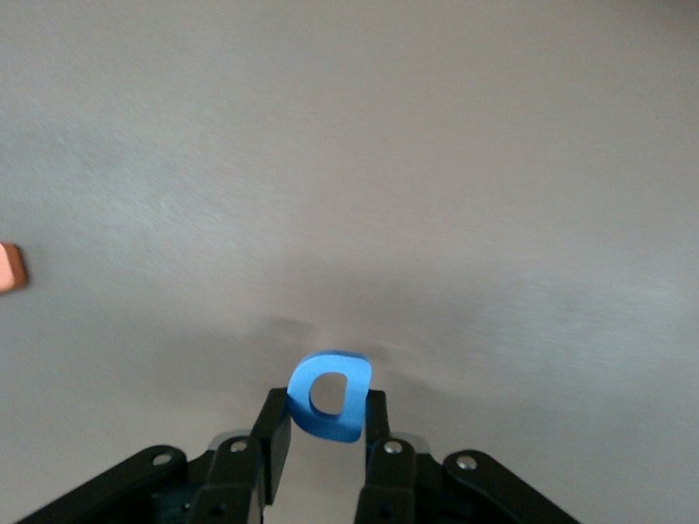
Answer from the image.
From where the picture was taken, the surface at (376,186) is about 7.7 inches away.
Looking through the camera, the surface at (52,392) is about 7.3 inches away.
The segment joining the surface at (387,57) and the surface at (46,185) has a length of 6.4 inches.
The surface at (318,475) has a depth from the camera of 7.7 inches.
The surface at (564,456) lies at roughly 8.0 inches from the camera.
